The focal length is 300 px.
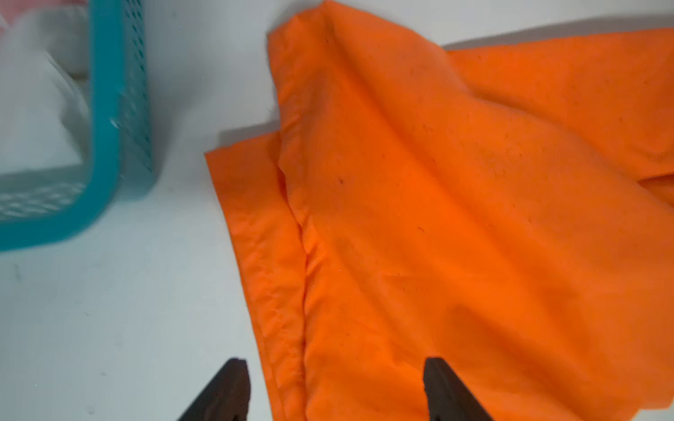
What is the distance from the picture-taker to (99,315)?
9.00 inches

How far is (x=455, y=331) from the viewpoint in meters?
0.228

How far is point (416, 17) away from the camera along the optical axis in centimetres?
26.5

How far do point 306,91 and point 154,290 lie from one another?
0.610ft

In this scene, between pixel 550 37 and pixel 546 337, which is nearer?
pixel 546 337

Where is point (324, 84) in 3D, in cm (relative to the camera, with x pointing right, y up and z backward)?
(-1.0, 9.5, -23.9)

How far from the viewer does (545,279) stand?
21.5cm

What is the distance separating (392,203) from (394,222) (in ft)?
0.045

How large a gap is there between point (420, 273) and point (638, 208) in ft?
0.507

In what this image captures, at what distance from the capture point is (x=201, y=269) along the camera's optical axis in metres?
0.236

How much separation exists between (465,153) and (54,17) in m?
0.265

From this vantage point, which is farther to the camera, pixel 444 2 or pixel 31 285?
pixel 444 2

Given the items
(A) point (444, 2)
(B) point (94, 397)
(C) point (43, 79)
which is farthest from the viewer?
(A) point (444, 2)

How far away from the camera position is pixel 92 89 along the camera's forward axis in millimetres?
140

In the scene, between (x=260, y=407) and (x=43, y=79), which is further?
(x=260, y=407)

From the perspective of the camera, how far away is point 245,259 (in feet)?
0.765

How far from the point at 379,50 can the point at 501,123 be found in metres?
0.103

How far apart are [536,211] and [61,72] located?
295mm

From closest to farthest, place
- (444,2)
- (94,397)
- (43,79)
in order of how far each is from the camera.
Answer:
(43,79) → (94,397) → (444,2)

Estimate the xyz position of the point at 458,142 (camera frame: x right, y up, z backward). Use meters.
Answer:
(0.086, 0.046, -0.212)

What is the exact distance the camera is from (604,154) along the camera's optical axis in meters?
0.244

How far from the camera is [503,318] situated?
0.228 m

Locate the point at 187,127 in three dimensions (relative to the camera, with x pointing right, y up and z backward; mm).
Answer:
(-122, 64, -246)
